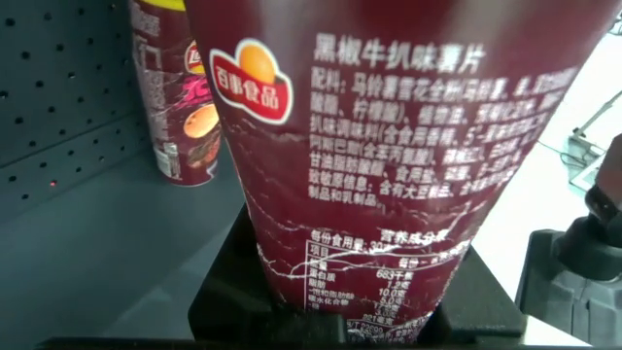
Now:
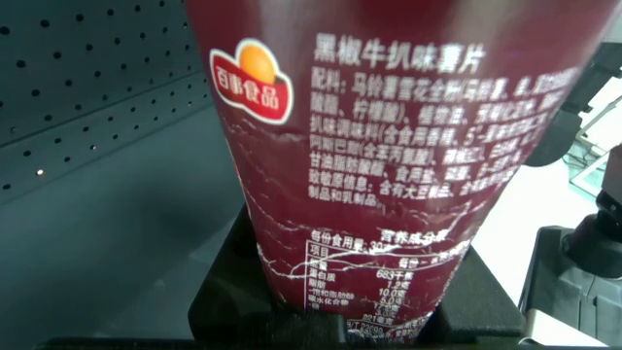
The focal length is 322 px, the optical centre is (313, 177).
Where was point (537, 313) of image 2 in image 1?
[530, 319]
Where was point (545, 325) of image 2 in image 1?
[537, 328]
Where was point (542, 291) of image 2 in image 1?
[535, 295]
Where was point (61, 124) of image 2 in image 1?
[74, 138]
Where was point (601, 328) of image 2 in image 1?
[593, 332]
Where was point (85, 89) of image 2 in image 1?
[94, 106]
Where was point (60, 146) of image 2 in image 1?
[73, 157]
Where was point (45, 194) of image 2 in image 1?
[58, 202]
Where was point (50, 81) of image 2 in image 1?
[63, 99]
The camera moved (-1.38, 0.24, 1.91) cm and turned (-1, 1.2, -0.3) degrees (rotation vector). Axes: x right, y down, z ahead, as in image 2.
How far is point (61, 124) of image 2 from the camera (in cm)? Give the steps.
In image 1: (74, 138)
Lens distortion: small
With the camera's turn undone = (74, 138) rotated by (1, -1.2, 0.3) degrees = (63, 130)
Disparity in y = 130 − 124 = 6 px, too small to triangulate
Depth ≈ 28.3 cm
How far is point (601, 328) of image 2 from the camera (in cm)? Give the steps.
In image 1: (593, 332)
Lens distortion: small
With the camera's turn undone = (593, 332) rotated by (1, -1.2, 0.3) degrees = (578, 324)
Disparity in x = 578 − 601 = -23 px
Pixels from centre = 578 − 313 = 265 px
Depth = (focal length × move right − pixels from centre × move ahead) ÷ disparity = (322 × (-1.38) − 265 × 1.91) ÷ (-23) = (-444.36 − 506.15) ÷ (-23) = -950.51 ÷ (-23) = 41.3 cm
